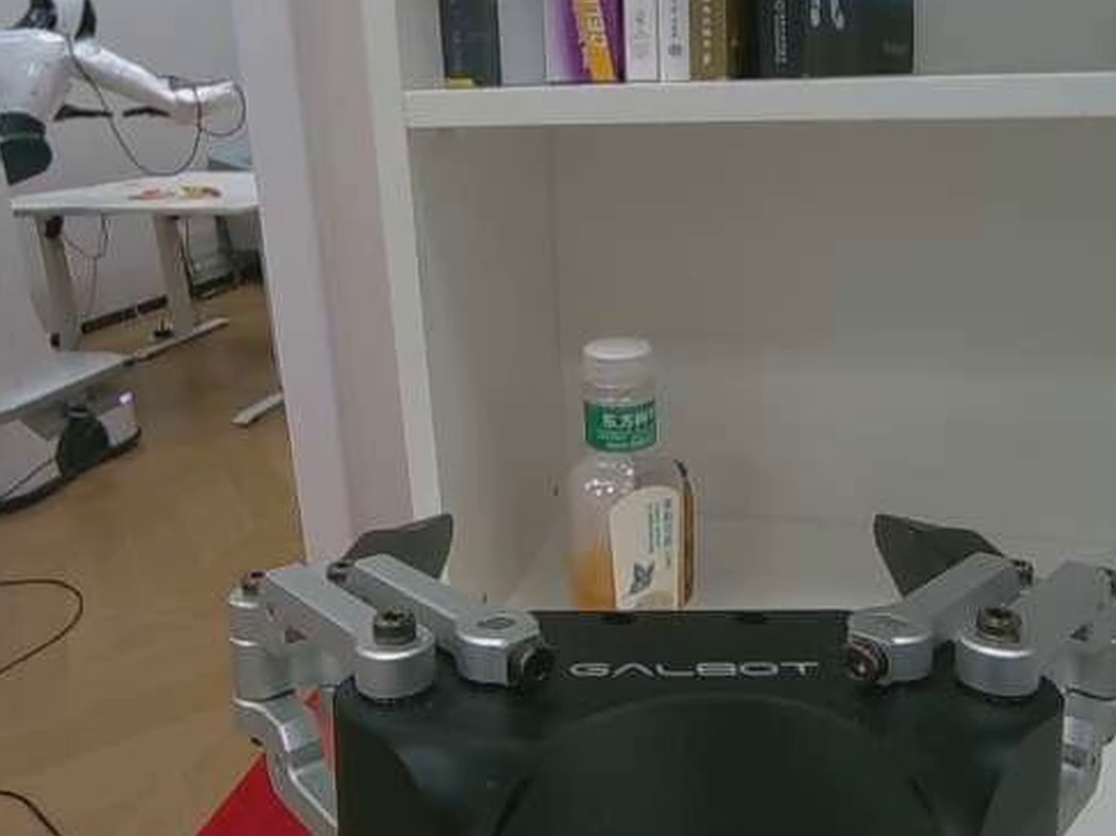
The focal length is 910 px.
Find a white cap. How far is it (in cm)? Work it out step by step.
Location: (618, 364)
Opposite edges: (582, 364), (653, 364)
Span in pixels = 653 − 582 = 71 px
True span ≈ 3.9 cm
Depth = focal length × true span / span in pixels = 910 × 3.9 / 71 = 50.0 cm
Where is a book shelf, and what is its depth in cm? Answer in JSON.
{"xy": [871, 97], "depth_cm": 39.7}
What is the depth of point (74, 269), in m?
3.976
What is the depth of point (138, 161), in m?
4.111
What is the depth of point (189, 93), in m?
2.876
